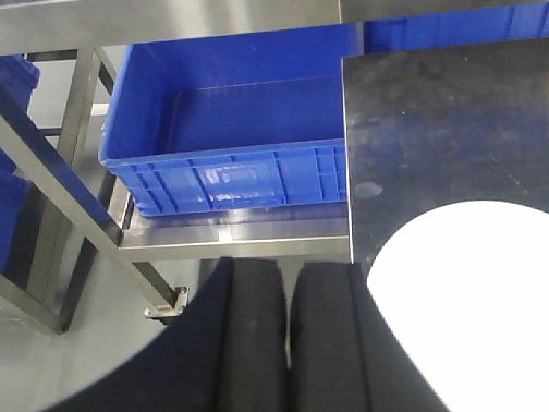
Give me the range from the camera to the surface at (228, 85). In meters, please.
1.133 meters from the camera.
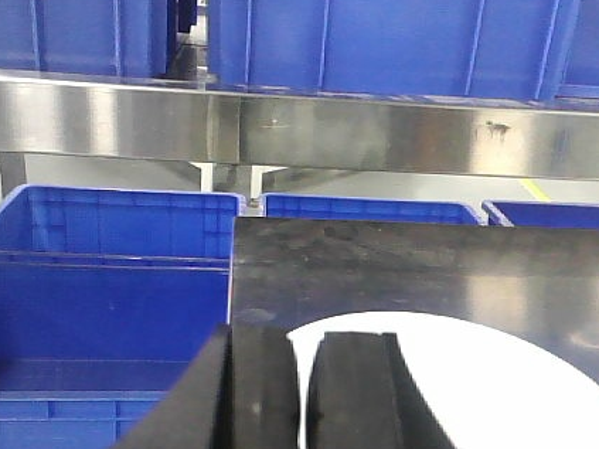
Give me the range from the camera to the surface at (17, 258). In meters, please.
1.044 meters from the camera.
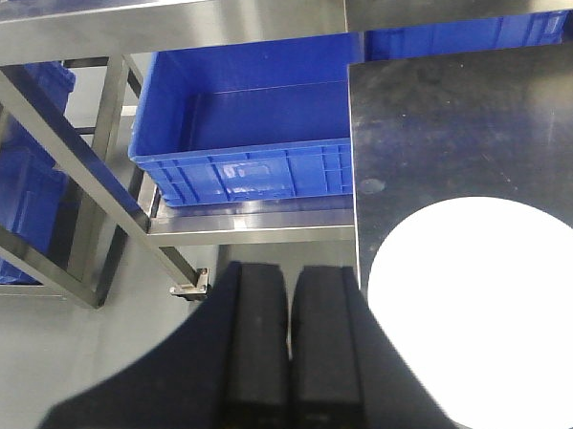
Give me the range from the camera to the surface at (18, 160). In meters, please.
1.196 meters from the camera.
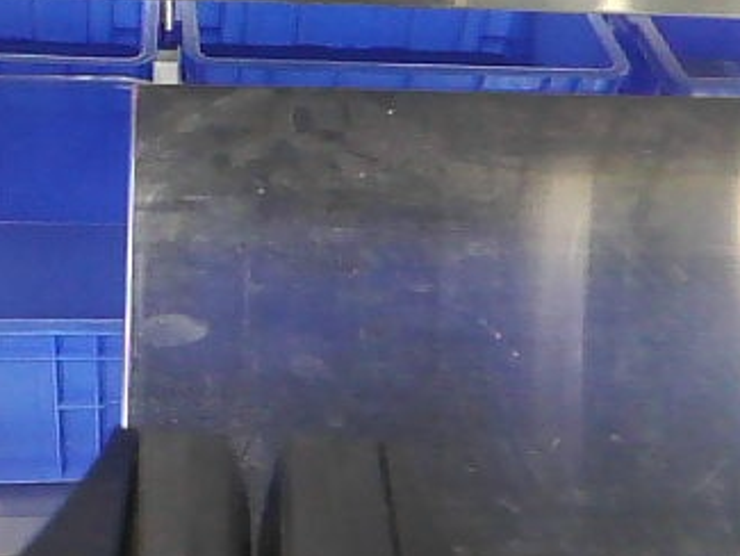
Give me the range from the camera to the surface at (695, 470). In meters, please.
0.389 meters from the camera.
